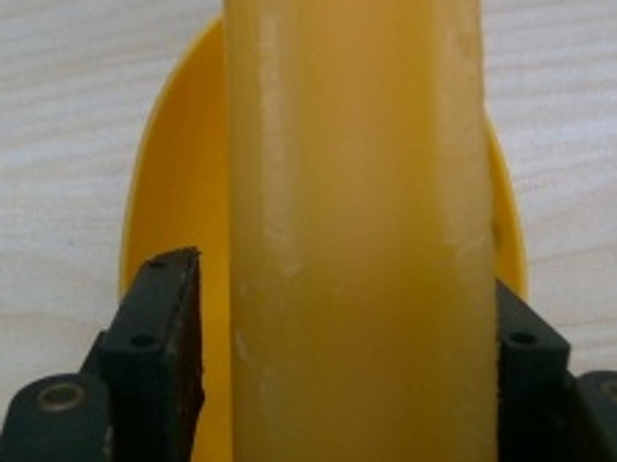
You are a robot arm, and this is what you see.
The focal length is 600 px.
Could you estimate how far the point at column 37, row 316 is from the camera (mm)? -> 168 mm.
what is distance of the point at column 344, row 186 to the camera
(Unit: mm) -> 64 mm.
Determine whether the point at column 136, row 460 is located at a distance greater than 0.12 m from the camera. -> No.
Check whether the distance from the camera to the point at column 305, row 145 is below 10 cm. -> Yes.
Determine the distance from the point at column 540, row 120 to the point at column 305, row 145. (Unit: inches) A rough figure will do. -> 5 in.
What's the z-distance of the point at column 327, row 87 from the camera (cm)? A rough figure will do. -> 6 cm.
